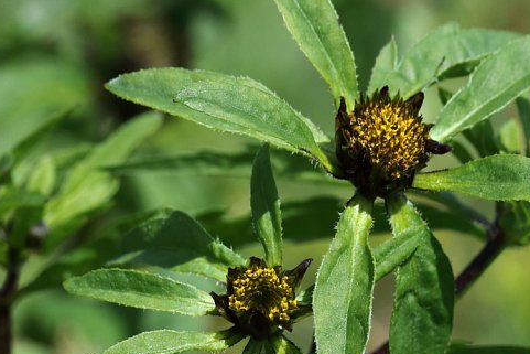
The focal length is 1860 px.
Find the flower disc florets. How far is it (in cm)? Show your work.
Pixel: (382, 142)
Opposite edges: (367, 195), (398, 96)
Size in the image = sqrt((398 - 367)**2 + (195 - 96)**2) = 104 px
Real size ~ 1.4 cm
Distance from the camera = focal length * real size / size in the image = 1860 * 1.4 / 104 = 25.0 cm
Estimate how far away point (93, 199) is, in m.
0.312
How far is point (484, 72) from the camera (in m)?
0.252
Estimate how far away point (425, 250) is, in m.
0.245
